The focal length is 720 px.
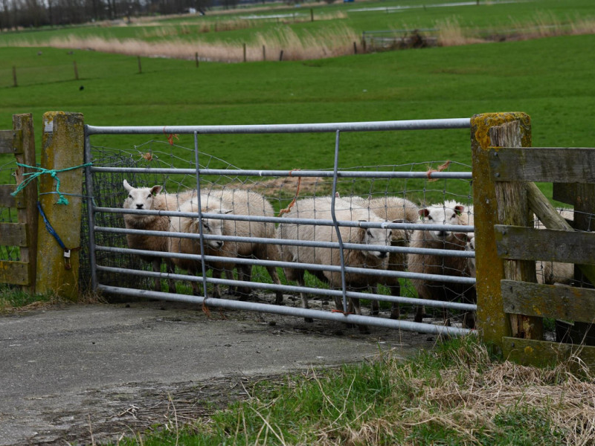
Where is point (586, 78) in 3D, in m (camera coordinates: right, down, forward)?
(12.19, -6.10, 30.29)

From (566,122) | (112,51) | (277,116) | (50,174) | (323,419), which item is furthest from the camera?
(112,51)

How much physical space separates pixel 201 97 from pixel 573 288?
29.8 meters

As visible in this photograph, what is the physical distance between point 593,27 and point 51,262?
45358 millimetres

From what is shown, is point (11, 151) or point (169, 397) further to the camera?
point (11, 151)

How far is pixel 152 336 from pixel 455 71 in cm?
3284

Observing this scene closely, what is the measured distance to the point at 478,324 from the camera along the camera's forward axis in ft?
15.2

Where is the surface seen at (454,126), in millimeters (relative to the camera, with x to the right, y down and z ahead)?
(1061, -653, 4877)

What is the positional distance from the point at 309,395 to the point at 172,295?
9.59ft

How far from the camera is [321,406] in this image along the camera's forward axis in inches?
154

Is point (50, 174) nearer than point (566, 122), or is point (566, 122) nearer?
point (50, 174)

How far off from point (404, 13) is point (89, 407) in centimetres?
8000

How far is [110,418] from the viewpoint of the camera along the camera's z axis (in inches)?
155

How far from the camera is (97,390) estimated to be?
4.38 metres

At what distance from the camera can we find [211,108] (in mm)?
28564

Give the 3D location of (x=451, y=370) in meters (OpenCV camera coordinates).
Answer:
(0.91, 0.88, 4.27)

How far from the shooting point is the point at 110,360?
16.4 ft

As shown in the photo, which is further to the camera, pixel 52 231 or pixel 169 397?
pixel 52 231

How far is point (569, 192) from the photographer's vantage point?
15.7ft

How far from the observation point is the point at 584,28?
149 ft

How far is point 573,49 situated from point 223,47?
24.3 meters

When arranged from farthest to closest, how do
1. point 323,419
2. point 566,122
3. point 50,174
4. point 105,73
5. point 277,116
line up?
1. point 105,73
2. point 277,116
3. point 566,122
4. point 50,174
5. point 323,419

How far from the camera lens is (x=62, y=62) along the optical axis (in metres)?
53.7
